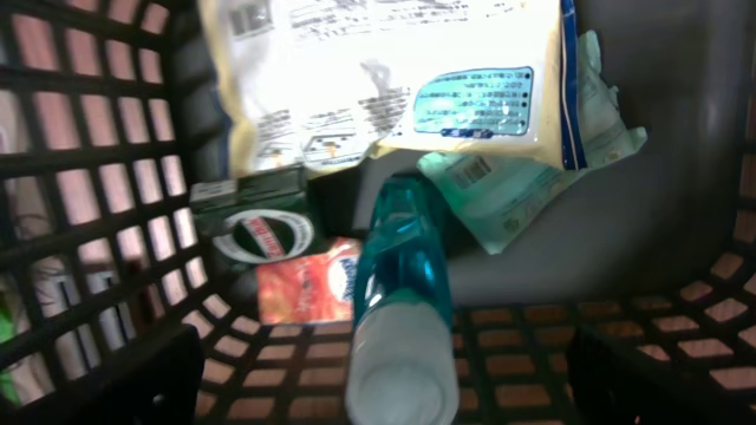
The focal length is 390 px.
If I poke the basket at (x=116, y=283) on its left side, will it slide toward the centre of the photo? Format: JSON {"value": "yes"}
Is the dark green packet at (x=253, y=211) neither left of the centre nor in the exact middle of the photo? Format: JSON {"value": "no"}
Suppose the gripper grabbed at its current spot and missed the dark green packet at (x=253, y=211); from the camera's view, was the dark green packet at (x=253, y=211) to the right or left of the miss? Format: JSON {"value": "left"}
